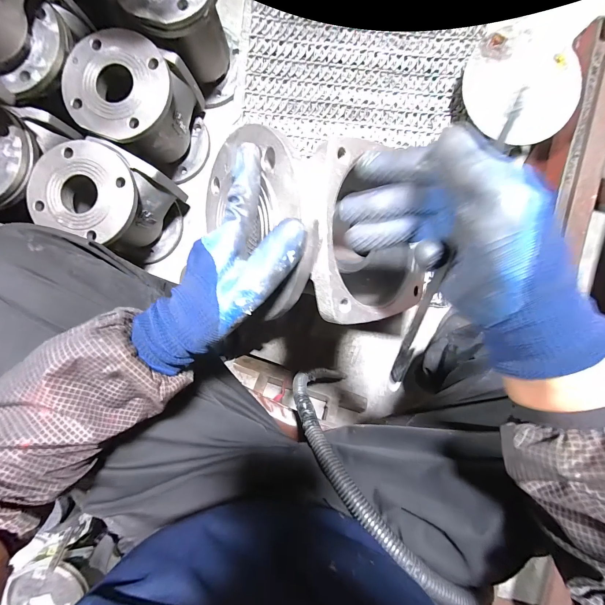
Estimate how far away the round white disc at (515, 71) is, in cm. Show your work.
Edge pixels: (517, 21), (517, 146)
True size ~ 18.3 cm
Size in the image = 146 - 21 = 125 px
Focal length ~ 290 px
Distance = focal length * true size / size in the image = 290 * 18.3 / 125 = 42.5 cm
